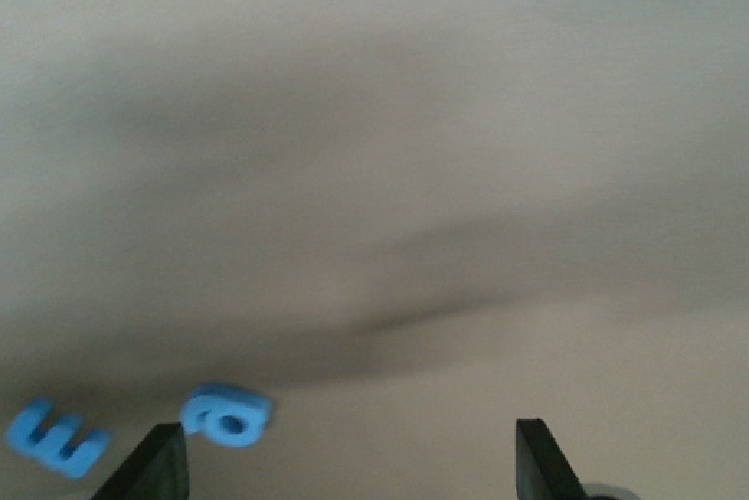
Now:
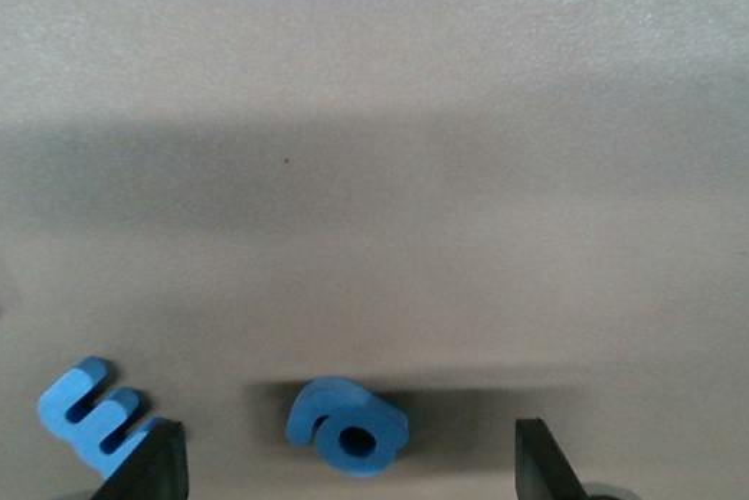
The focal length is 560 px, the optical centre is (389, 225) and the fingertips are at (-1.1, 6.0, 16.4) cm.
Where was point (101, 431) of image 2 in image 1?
[56, 447]
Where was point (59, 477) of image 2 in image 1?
[35, 485]
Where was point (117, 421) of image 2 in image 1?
[65, 438]
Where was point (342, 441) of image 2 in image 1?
[223, 425]
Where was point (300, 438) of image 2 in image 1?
[194, 428]
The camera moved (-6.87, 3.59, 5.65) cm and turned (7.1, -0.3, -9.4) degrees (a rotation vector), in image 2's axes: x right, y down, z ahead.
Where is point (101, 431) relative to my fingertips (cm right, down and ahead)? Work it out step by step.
Same point in image 1: (56, 447)
Lens distortion: small
With the camera's turn undone = (56, 447) rotated by (-7.1, 0.3, 9.4) degrees = (3, 469)
Shift in x = 3 - 101 = -98 px
Pixels from centre = 3 - 389 = -386 px
Depth = (focal length * move right - pixels from centre * move ahead) / shift = (560 * (-6.87) - (-386) * 5.65) / (-98) = (-3847.2 - (-2180.9)) / (-98) = -1666.3 / (-98) = 17.0 cm
Right of the camera = (x - centre x) * depth / focal length = (101 - 389) * 17.0 / 560 = -8.7 cm
Down from the camera = (y - centre y) * depth / focal length = (431 - 225) * 17.0 / 560 = 6.3 cm
Offset = (right, down, depth) - fingertips = (-8.7, 6.3, 17.0) - (-1.1, 6.0, 16.4) = (-7.6, 0.3, 0.6) cm
Between the fingers? no
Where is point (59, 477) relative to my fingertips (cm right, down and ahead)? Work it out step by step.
Same point in image 1: (35, 485)
Lens distortion: small
With the camera's turn undone = (35, 485) rotated by (-7.1, 0.3, 9.4) degrees = (-28, 507)
Shift in x = -28 - 59 = -87 px
Pixels from centre = -28 - 389 = -417 px
Depth = (focal length * move right - pixels from centre * move ahead) / shift = (560 * (-6.87) - (-417) * 5.65) / (-87) = (-3847.2 - (-2356.05)) / (-87) = -1491.15 / (-87) = 17.1 cm
Right of the camera ≈ -10.2 cm
Down from the camera ≈ 7.8 cm
Offset = (right, down, depth) - fingertips = (-10.2, 7.8, 17.1) - (-1.1, 6.0, 16.4) = (-9.1, 1.8, 0.7) cm
Between the fingers? no
